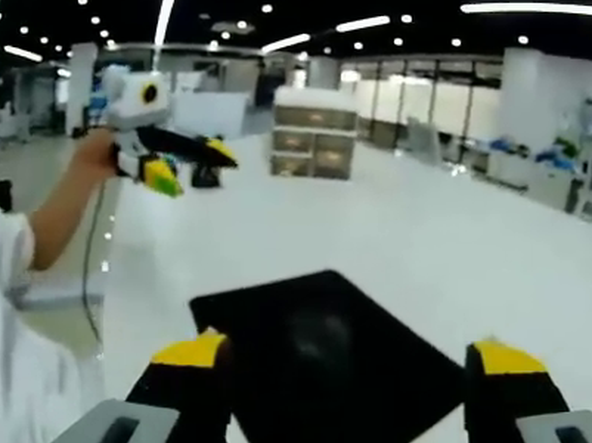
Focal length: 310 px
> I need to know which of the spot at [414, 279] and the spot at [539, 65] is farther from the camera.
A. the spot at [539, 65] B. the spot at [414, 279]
A
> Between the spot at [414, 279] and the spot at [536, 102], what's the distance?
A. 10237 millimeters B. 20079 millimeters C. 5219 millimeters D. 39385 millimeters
C
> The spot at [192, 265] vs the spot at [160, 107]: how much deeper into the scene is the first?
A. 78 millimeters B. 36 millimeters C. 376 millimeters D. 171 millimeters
A
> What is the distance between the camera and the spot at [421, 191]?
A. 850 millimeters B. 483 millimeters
A
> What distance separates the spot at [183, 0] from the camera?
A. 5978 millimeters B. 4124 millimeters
B
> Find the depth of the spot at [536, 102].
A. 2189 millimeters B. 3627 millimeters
B
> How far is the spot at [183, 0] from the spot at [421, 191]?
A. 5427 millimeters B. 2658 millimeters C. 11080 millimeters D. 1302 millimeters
A
